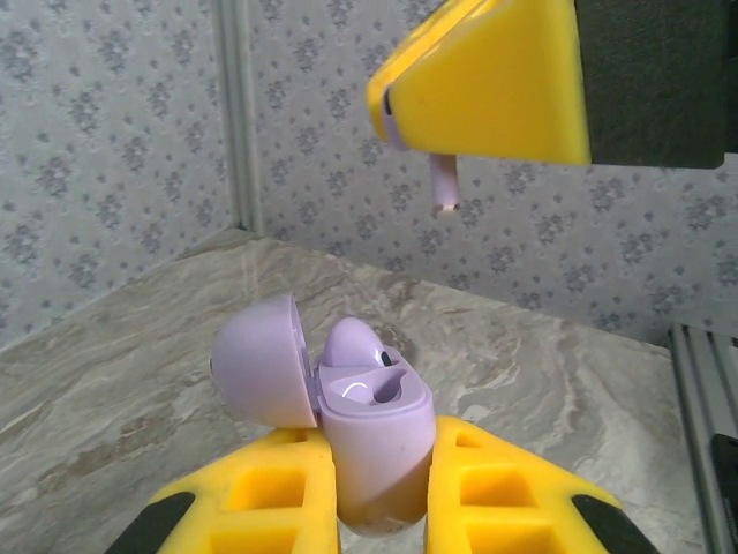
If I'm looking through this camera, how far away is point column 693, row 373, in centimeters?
54.6 cm
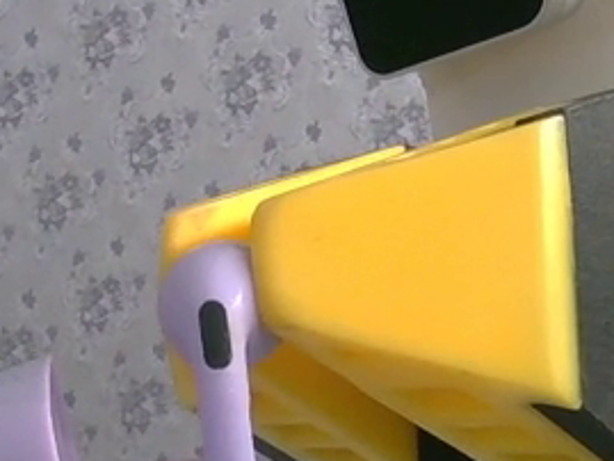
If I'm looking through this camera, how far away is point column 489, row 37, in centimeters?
18.0 cm
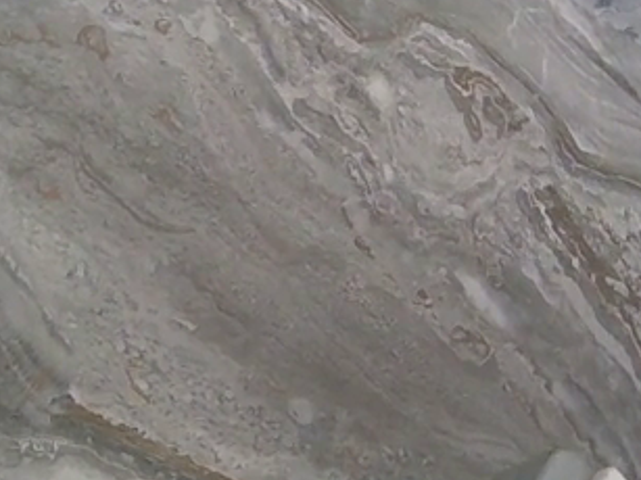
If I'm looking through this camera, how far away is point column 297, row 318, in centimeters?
31.9 cm
